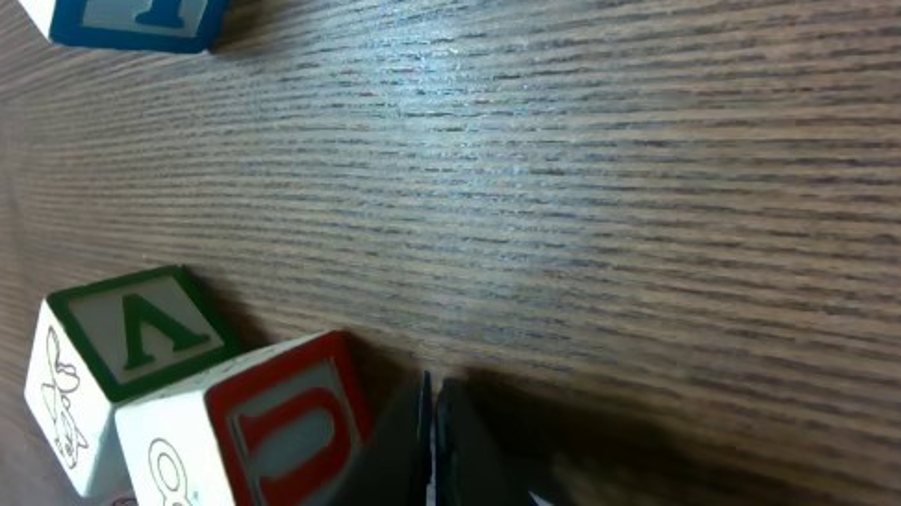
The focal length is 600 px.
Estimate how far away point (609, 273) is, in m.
0.080
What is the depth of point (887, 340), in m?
0.062
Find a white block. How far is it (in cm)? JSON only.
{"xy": [243, 438], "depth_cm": 8.8}
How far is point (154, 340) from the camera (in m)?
0.119
